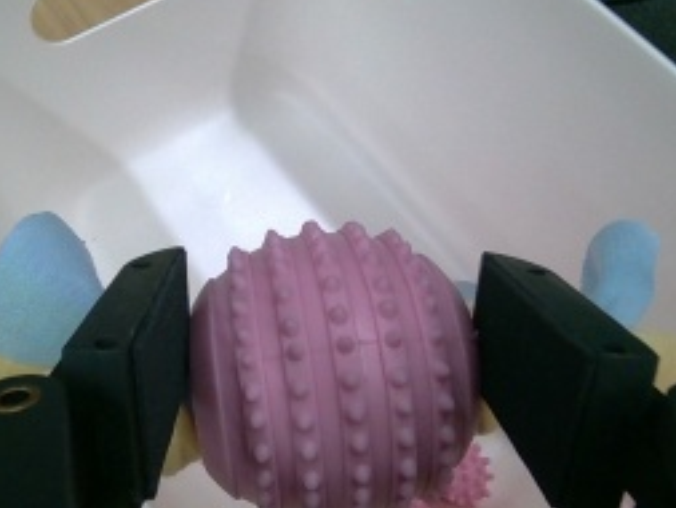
distance camera the open white bin located at (575, 127)
A rough figure will do. Don't use digits.
Twenty-one centimetres.

Tell me whether the pink studded ball located at (332, 378) is closer to the camera than the smaller pink spiky ball located at (471, 482).
Yes.

From the camera, how far is the point at (38, 324)? A rough figure will do. Don't use digits.
Eight centimetres.

From where this photo was taken, how far away is the point at (316, 383)? A rough figure will do. Don't use digits.
Nine centimetres.

